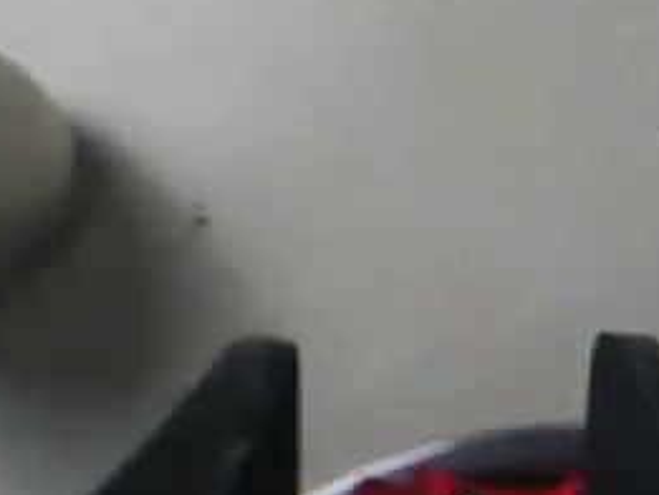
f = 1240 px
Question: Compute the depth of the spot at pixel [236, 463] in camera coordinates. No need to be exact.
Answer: 9cm.

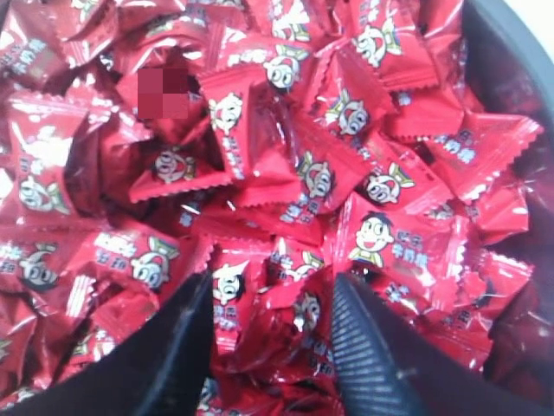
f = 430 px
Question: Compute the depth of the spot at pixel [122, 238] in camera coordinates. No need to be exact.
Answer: 13cm.

